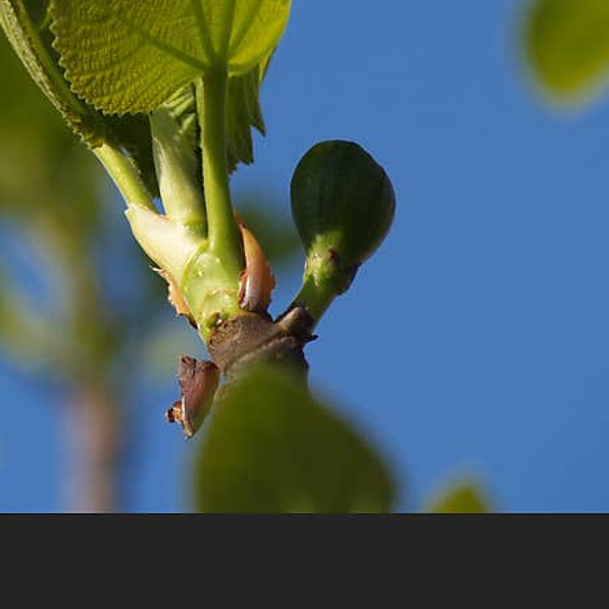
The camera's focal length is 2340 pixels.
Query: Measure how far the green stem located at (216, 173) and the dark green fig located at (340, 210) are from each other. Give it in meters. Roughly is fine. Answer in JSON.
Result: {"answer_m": 0.02}
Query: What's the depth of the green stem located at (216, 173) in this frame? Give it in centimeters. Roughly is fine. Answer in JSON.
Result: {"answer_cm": 35}
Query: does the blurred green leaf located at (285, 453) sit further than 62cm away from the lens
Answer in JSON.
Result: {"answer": false}
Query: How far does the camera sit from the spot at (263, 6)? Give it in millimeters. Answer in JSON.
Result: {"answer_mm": 355}
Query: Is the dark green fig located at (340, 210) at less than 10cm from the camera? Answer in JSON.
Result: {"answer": false}
